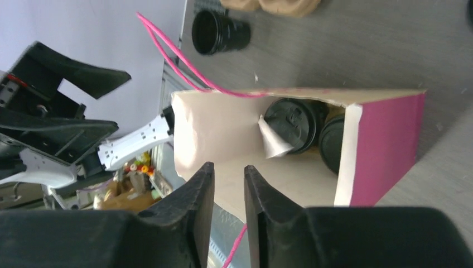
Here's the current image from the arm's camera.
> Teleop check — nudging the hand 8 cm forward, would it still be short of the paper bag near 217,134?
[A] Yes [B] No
[A]
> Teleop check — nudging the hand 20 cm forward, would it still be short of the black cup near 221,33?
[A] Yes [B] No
[A]
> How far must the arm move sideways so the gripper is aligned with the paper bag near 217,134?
0.7 in left
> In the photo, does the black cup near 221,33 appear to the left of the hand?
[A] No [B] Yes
[B]
